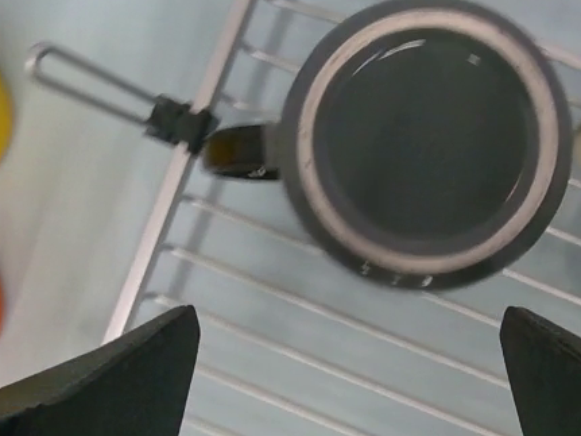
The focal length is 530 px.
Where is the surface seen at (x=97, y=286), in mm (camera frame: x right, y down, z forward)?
(-102, 37, 292)

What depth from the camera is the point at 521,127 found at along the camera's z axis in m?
0.14

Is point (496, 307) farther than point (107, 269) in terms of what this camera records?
No

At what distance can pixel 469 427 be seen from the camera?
25.9 centimetres

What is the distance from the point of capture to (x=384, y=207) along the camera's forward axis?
14.4 cm

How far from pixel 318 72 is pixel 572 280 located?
0.19 m

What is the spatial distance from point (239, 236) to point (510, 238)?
168 millimetres

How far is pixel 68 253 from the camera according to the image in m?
0.29

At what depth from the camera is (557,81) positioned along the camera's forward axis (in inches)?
5.43

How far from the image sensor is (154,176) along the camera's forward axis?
0.29 m

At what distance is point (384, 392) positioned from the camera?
26.6 centimetres

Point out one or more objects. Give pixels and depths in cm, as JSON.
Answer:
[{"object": "dark grey mug", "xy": [427, 141], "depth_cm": 14.3}]

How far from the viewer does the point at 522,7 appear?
263 millimetres

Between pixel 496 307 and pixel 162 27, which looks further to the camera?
pixel 162 27

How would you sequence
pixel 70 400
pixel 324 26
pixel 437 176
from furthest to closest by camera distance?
pixel 324 26 > pixel 437 176 > pixel 70 400

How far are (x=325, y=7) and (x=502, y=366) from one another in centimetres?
20.7

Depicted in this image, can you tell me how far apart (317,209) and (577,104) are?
0.609ft

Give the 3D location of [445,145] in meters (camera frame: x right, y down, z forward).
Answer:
(0.043, -0.020, 0.142)
